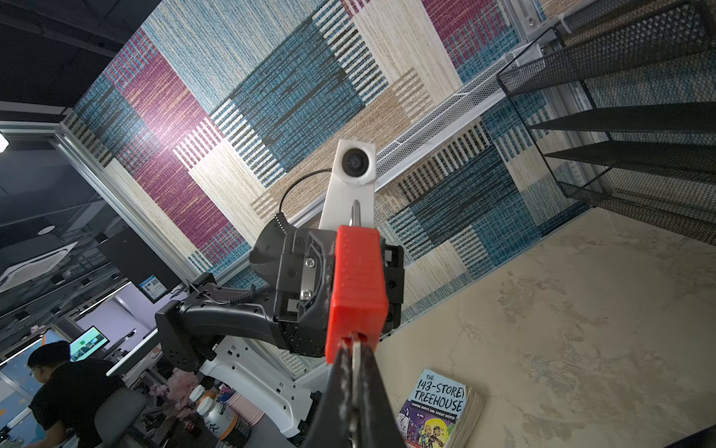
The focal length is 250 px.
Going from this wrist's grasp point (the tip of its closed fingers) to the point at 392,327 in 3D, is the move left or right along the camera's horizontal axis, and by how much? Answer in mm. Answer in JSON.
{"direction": "right", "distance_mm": 30}

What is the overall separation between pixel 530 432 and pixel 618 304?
244 mm

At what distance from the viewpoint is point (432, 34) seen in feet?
1.859

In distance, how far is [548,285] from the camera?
20.28 inches

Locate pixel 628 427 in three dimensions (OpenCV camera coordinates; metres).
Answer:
(0.333, 0.234, 0.305)

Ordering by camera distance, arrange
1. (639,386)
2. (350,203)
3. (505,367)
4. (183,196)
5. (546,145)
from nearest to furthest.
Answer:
(350,203), (639,386), (505,367), (546,145), (183,196)

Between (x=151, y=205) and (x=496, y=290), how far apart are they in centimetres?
91.8

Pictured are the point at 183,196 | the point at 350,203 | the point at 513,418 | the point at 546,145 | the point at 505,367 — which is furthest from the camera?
the point at 183,196

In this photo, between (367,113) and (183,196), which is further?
(183,196)

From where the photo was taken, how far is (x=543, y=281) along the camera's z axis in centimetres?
53.1

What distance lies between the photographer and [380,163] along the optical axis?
574mm

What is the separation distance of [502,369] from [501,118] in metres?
0.518

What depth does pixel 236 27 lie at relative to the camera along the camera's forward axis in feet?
1.864

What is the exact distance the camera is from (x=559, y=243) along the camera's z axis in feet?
1.902

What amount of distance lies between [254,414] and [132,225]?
2.030 ft

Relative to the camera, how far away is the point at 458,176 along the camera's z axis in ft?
2.147

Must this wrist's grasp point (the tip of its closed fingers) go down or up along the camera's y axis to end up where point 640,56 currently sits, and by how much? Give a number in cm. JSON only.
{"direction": "up", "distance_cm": 20.9}

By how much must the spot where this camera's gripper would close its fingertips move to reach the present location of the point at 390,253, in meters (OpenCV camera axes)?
(0.032, -0.025, 0.122)

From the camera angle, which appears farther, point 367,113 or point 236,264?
point 236,264

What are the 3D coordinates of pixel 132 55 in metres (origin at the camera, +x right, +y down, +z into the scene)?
(-0.518, -0.363, 0.587)

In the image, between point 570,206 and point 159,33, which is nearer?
point 159,33

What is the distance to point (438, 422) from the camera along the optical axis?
41.8 cm

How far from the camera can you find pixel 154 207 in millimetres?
693

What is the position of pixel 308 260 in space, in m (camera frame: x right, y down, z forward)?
(-0.034, 0.028, 0.188)

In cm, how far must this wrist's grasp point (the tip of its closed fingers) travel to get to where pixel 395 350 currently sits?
62.0

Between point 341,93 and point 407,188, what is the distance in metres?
0.274

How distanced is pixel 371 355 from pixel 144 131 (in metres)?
0.811
